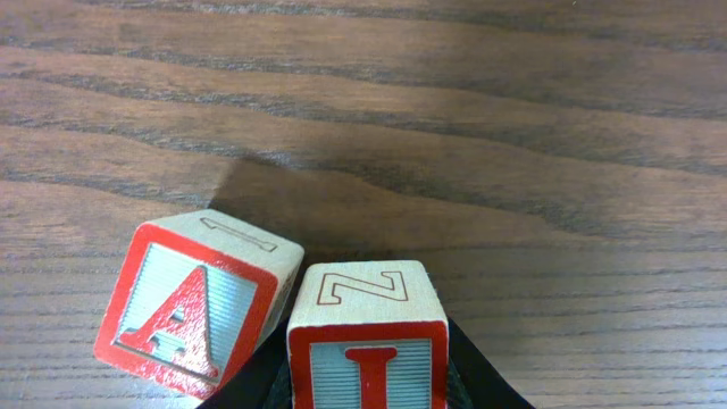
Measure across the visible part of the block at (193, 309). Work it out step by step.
True size ≈ 3.9 cm
Endpoints: (165, 385), (229, 217)
Size in the image = √((229 - 165)² + (385 - 217)²) = 180 px
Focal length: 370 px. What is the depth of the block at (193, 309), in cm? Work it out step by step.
Distance = focal length × true size / size in the image = 370 × 3.9 / 180 = 8.0 cm
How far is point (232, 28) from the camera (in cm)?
9.6
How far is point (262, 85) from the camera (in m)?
0.097
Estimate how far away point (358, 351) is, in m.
0.069
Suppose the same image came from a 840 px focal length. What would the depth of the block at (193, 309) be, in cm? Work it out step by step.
Distance = focal length × true size / size in the image = 840 × 3.9 / 180 = 18.2 cm
